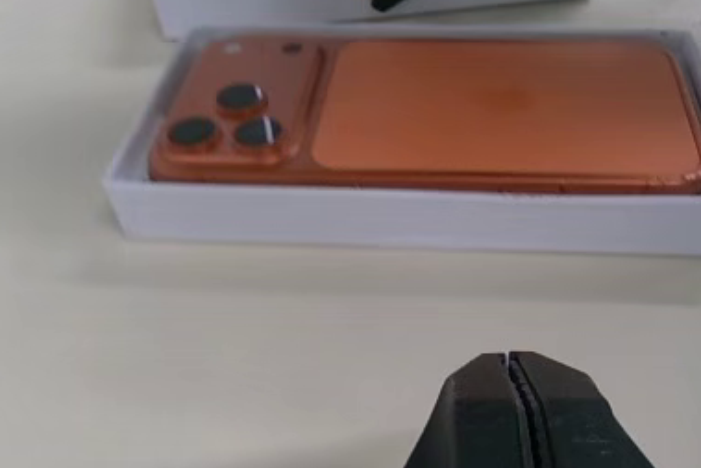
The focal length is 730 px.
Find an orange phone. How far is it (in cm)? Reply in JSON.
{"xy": [272, 110], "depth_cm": 21.4}
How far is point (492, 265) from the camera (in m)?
0.202
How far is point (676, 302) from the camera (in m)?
0.191
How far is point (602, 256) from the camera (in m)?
0.203
